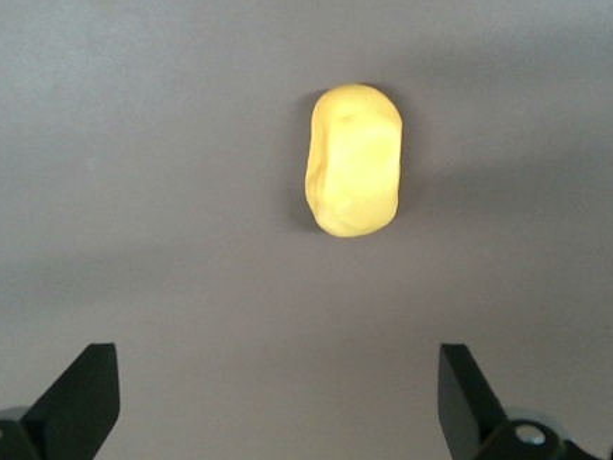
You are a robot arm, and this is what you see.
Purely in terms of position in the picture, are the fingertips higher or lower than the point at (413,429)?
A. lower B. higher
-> B
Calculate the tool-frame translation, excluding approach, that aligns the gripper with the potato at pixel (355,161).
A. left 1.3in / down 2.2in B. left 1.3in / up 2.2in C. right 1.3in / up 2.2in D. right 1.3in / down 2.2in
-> C
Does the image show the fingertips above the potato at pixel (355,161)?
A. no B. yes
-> A
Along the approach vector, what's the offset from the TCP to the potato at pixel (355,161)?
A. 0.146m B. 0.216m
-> A
